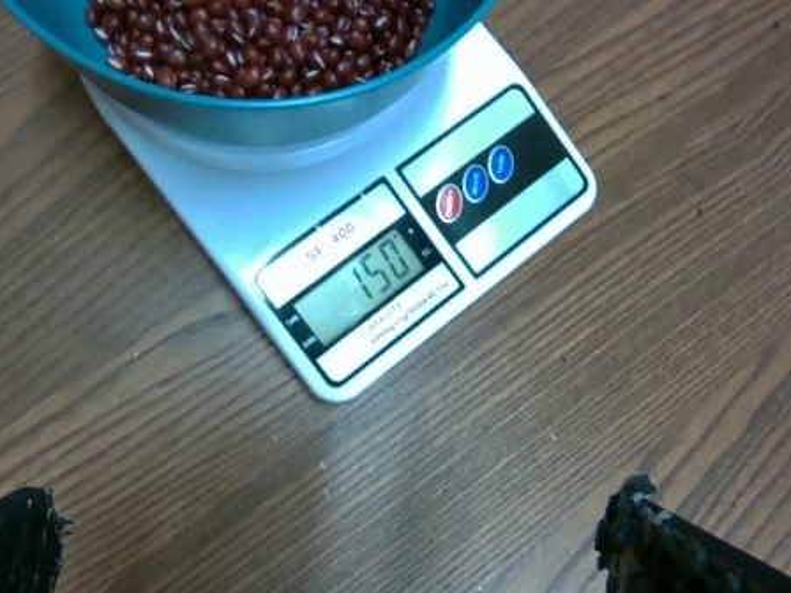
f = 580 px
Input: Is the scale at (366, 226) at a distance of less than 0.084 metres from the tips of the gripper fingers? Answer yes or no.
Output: no
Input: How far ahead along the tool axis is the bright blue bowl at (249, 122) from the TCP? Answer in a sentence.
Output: Along where the gripper points, the separation between its tips and the bright blue bowl at (249, 122) is 3.7 inches.
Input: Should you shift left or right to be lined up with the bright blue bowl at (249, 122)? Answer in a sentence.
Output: To center on the bright blue bowl at (249, 122), the arm must translate left.
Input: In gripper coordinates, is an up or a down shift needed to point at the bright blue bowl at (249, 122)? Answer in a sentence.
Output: For pointing at the bright blue bowl at (249, 122), the required vertical shift in the gripper frame is up.
